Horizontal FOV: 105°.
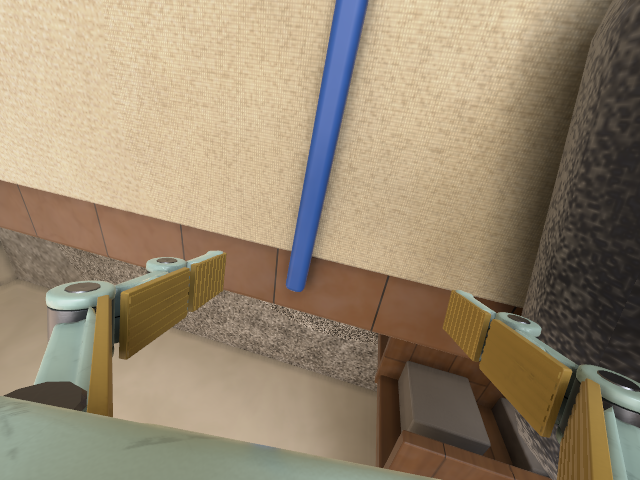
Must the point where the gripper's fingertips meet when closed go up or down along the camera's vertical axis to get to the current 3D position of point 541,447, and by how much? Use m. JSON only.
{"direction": "down", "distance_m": 0.132}

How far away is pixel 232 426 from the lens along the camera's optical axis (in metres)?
1.170

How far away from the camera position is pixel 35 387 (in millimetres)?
35

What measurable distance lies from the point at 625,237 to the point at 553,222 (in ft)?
0.179

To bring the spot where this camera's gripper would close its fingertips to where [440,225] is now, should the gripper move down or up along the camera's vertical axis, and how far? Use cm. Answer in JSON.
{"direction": "up", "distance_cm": 5.4}

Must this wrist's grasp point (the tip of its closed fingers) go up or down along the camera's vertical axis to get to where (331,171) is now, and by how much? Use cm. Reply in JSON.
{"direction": "up", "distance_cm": 11.0}

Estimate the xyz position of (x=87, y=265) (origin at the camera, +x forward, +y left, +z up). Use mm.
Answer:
(1571, 1478, -162)

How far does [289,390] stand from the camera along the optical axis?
136.2 centimetres

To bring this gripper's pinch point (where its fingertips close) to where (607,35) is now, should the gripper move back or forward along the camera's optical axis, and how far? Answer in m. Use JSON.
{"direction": "back", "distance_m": 0.060}

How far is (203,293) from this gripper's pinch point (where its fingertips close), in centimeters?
9.5

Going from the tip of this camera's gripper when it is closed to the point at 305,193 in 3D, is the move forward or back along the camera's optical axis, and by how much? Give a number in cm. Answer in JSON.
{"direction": "forward", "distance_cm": 6.0}

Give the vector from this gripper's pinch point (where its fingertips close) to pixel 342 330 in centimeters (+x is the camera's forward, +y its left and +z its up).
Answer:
(111.1, -10.8, -43.9)

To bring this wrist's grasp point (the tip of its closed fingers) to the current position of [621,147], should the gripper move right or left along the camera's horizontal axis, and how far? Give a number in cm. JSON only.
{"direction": "right", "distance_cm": 14.5}

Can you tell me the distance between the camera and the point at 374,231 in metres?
0.268

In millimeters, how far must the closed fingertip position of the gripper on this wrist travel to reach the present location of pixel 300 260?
100

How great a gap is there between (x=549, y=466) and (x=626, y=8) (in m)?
0.314

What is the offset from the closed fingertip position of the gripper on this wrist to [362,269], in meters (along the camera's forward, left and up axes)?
(0.102, -0.040, 0.004)

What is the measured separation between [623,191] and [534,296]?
10.7cm

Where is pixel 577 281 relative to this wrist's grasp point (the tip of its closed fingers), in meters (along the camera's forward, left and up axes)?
(-0.038, -0.153, 0.013)

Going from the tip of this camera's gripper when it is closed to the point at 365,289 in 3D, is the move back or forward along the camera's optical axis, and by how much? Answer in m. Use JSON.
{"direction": "forward", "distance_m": 0.112}
